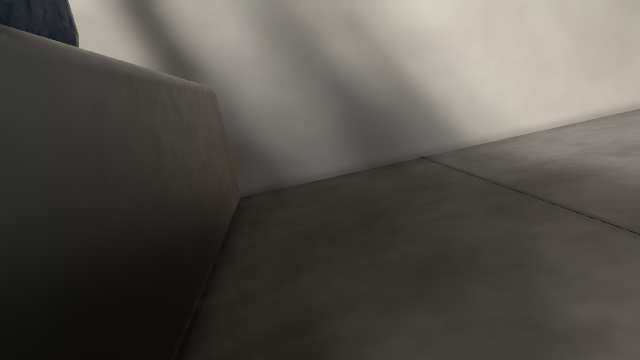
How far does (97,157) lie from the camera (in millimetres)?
467

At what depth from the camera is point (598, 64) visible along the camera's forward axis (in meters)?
1.77

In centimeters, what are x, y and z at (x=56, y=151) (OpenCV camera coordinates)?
(-24.2, -2.6, 38.7)

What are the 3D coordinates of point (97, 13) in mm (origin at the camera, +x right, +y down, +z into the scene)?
(-820, -613, 1553)

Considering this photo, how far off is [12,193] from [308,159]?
1421 mm

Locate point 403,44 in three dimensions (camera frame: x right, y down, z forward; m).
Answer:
(0.333, -0.540, 1.680)

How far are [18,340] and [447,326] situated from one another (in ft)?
1.53

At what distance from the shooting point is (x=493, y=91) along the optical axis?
5.736 feet

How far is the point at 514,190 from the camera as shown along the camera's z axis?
1.05 metres

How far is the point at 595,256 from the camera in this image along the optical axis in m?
0.65

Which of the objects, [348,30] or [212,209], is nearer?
[212,209]

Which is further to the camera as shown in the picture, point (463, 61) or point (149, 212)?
point (463, 61)

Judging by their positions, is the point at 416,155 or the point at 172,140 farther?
the point at 416,155

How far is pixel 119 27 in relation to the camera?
1568 millimetres

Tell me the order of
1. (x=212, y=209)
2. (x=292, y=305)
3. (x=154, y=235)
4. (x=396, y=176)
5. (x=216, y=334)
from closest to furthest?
(x=154, y=235)
(x=216, y=334)
(x=292, y=305)
(x=212, y=209)
(x=396, y=176)

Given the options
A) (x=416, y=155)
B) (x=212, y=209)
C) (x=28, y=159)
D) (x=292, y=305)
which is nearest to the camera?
(x=28, y=159)

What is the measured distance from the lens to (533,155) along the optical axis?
4.549 feet

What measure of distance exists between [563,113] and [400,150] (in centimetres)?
72.1

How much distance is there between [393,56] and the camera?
1.68m

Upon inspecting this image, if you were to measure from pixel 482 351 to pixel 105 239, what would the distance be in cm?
44.0

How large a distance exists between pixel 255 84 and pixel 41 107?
1309mm

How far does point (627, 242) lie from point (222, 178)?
0.98m

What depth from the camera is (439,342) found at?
20.67 inches
